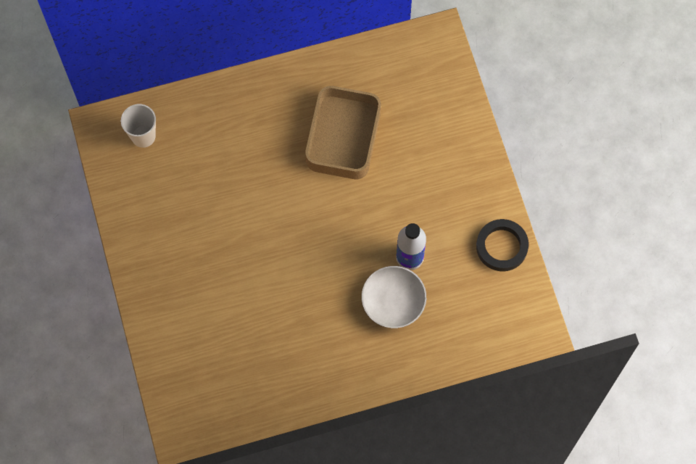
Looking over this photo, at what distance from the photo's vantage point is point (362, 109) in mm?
3610

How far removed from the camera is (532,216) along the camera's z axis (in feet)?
14.290

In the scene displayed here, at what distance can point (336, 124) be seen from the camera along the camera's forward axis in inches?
141.68

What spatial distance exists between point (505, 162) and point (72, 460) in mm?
1392

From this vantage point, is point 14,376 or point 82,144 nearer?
point 82,144

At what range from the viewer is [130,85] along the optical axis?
4320 mm

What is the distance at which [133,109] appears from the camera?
3528 mm

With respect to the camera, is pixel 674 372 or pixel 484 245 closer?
pixel 484 245

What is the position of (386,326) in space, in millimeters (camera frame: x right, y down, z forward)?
(79, 197, 3416)

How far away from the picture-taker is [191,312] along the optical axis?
3464mm

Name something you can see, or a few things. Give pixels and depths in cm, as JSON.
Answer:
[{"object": "bottle", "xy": [410, 246], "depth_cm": 336.5}]

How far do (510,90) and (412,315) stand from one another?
3.975 feet

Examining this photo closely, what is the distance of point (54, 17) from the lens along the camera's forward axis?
3870 mm

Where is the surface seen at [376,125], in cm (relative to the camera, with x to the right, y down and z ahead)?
(6.2, -23.1, 354.9)

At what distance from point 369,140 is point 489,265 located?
0.385 metres

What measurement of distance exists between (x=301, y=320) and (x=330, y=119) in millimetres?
460

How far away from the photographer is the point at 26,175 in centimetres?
439.8

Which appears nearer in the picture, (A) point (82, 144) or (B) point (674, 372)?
(A) point (82, 144)
